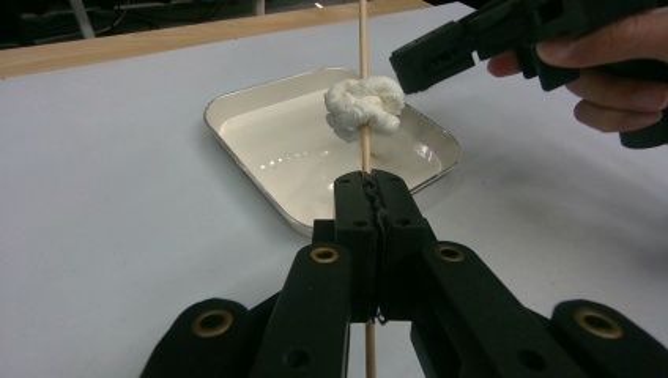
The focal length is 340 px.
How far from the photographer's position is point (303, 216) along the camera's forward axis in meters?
0.21

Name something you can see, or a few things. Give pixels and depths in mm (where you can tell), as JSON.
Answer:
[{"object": "shallow cream tray", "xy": [268, 142], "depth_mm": 257}, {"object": "thin wooden skewer", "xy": [363, 48]}]

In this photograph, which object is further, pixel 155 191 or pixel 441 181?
pixel 441 181

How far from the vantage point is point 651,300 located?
20.5 centimetres

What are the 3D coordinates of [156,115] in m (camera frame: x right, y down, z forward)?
(-0.138, -0.057, 0.265)

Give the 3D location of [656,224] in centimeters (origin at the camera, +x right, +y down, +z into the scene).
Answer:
(23.9, 2.6, 25.2)

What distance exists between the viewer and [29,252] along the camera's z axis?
17.6 centimetres

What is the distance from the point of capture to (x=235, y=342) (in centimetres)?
5.4

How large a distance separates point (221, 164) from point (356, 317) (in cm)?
18.3

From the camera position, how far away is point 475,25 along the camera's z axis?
0.16 m

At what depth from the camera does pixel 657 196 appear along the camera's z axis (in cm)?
27.6

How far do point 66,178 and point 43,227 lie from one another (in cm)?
3.8

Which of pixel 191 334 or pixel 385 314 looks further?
pixel 385 314

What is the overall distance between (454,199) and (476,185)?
0.090ft

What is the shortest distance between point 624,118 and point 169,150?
0.28m

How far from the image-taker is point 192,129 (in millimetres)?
259

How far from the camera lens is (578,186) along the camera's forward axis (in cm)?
27.1

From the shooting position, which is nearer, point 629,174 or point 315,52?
point 629,174
